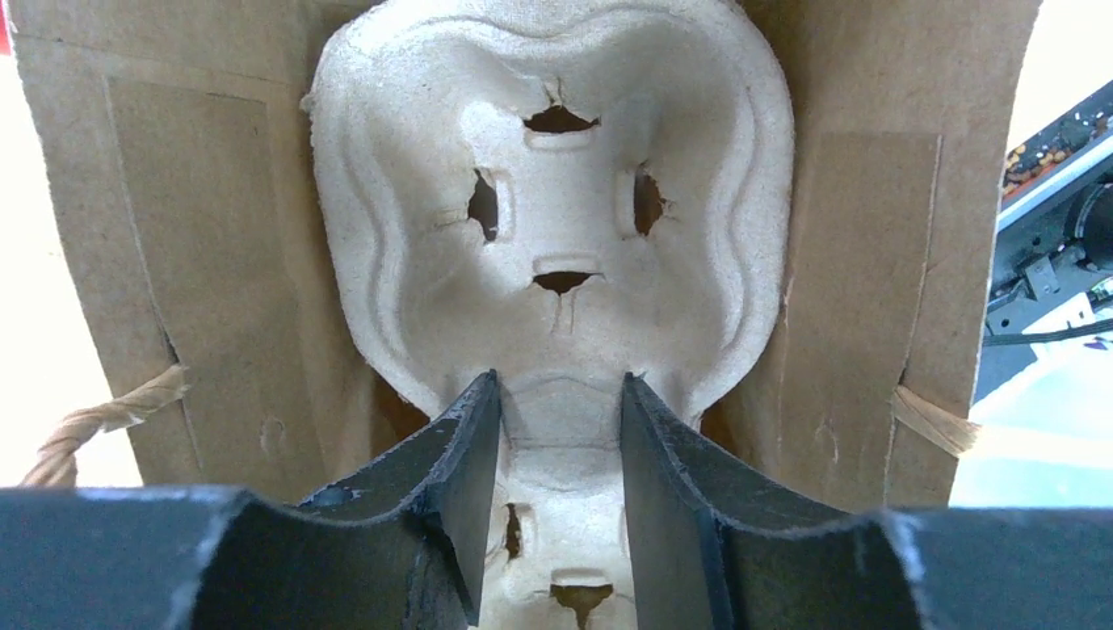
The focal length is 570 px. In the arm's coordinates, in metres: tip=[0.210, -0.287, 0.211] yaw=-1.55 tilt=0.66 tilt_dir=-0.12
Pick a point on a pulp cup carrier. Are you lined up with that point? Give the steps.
Pulp cup carrier: pixel (551, 169)
Spot straight below the gripper: (561, 386)
Offset right in the picture ≈ -0.003 m
Offset up in the picture ≈ 0.056 m
Picture right, in the arm's axes = (cos(yaw), sin(yaw)) = (cos(-1.55), sin(-1.55)) = (0.021, -1.000)
Picture up, in the arm's axes = (-sin(yaw), cos(yaw)) = (1.000, 0.021)
Move = offset right × picture right + offset up × picture up = -0.003 × (0.021, -1.000) + 0.056 × (1.000, 0.021) = (0.056, 0.004) m
Target = tip + move = (0.210, -0.287) + (0.056, 0.004) = (0.266, -0.283) m
Distance to move = √(0.056² + 0.004²) = 0.056 m
Lined up (within 0.02 m)? 0.056 ≥ 0.02, so no
